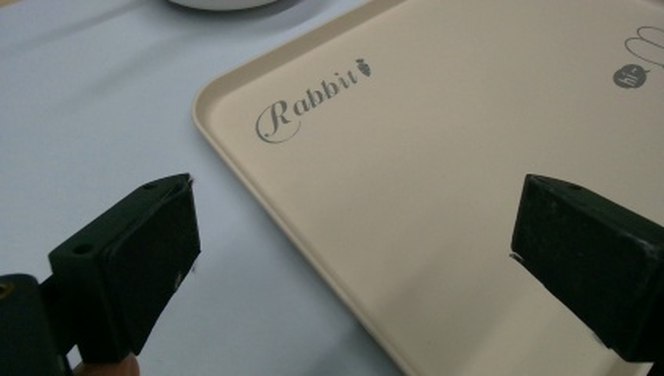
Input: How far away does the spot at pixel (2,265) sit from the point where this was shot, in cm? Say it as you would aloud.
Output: Eighteen centimetres.
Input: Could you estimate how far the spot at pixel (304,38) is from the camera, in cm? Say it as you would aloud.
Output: Twenty-six centimetres.
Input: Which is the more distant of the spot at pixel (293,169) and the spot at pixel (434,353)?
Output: The spot at pixel (293,169).
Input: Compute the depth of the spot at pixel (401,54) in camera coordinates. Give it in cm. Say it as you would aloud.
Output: Twenty-six centimetres.
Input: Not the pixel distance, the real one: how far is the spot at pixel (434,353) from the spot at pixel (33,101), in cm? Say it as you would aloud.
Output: Thirty-one centimetres.
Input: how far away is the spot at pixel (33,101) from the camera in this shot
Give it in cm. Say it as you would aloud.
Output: Twenty-four centimetres.
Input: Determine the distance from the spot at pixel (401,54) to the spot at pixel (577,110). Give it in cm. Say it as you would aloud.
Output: Thirteen centimetres.
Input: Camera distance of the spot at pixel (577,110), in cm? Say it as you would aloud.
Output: Twenty-three centimetres.
